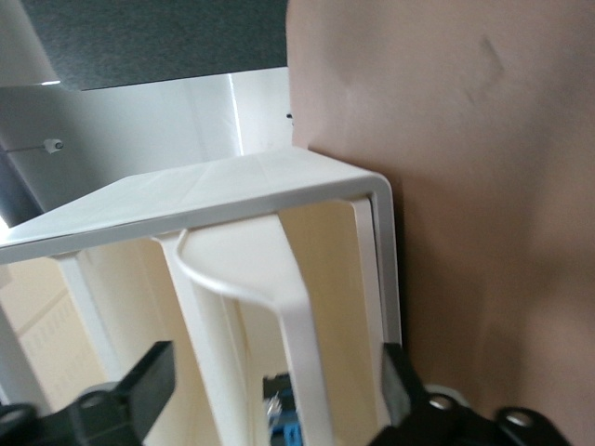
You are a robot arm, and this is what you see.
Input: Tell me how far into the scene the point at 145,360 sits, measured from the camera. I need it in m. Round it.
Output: 0.13 m
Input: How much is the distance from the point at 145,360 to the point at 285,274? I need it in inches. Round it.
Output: 3 in
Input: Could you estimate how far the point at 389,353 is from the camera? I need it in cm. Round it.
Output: 14 cm
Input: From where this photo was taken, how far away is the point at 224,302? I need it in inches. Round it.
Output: 12 in
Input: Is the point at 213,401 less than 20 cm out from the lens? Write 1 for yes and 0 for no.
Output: 0
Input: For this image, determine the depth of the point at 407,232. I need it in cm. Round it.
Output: 25 cm
